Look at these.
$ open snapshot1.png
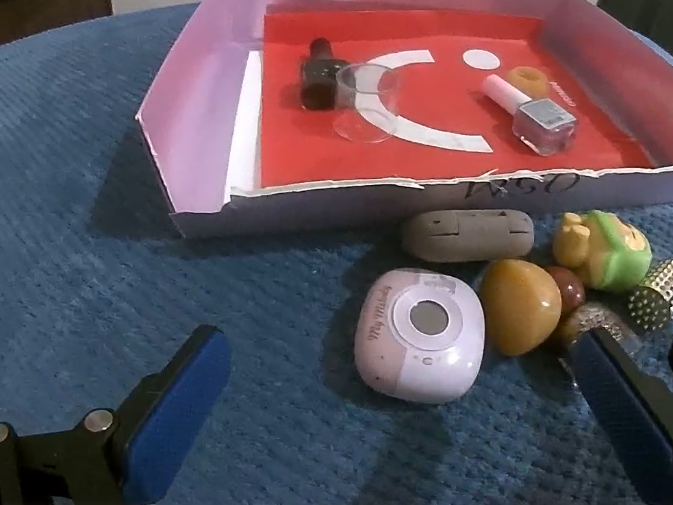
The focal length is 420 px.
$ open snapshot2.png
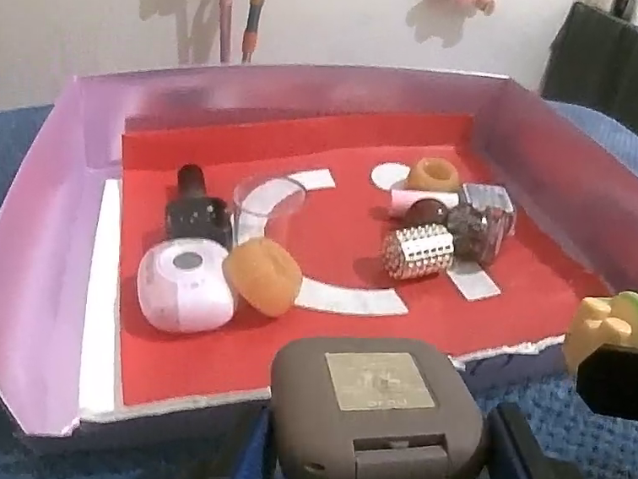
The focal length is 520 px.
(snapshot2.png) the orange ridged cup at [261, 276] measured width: 4 centimeters
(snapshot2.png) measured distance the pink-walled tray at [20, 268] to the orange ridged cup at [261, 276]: 10 centimeters
